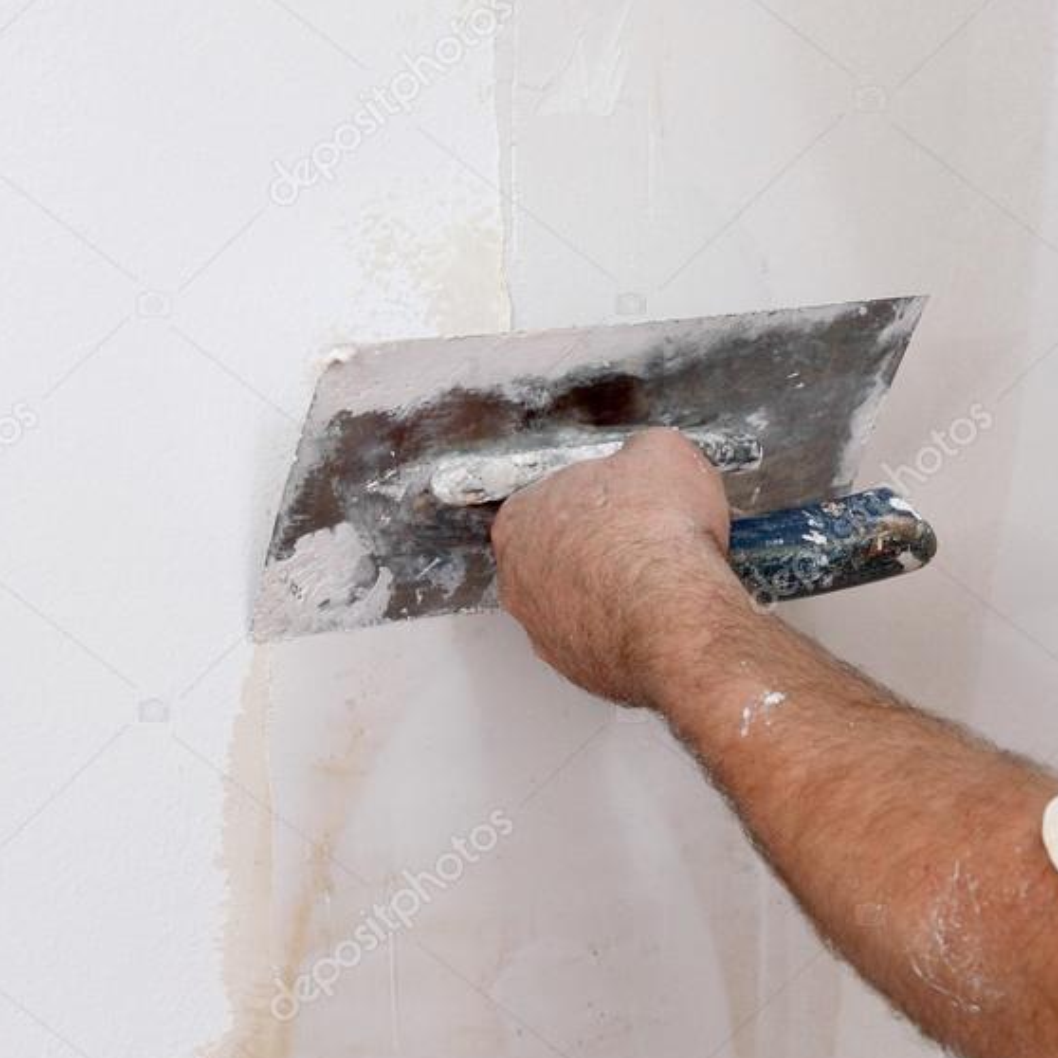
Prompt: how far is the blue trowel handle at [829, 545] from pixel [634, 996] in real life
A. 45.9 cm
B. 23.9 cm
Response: B

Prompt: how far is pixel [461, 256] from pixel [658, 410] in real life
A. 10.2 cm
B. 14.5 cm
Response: A

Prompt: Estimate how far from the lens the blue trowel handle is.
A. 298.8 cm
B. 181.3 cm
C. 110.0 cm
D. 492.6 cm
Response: C

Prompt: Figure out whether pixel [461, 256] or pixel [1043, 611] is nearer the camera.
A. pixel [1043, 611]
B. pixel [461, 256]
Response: B

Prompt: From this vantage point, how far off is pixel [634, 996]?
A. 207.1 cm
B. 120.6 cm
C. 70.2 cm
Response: B

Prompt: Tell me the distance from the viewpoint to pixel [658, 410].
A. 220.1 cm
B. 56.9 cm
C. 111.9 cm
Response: C

